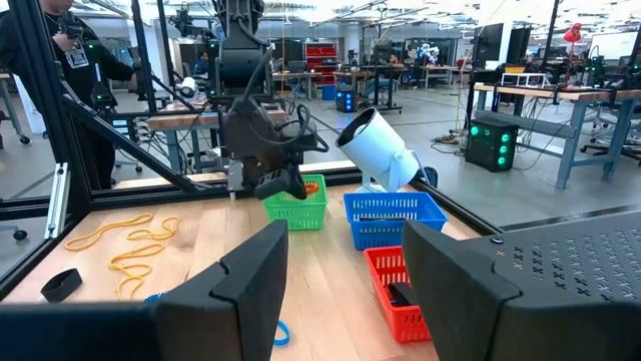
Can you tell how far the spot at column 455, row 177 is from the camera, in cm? Roughly 323.7 centimetres.
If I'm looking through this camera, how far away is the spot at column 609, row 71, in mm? 2841 millimetres.
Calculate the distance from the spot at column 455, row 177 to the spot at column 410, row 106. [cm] Roughly 225.6 centimetres in a straight line.
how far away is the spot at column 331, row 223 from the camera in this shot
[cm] I'd estimate 61.1 centimetres.
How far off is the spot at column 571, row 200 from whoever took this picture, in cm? I'd say 266.7 centimetres.
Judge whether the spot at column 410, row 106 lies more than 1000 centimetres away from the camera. No.
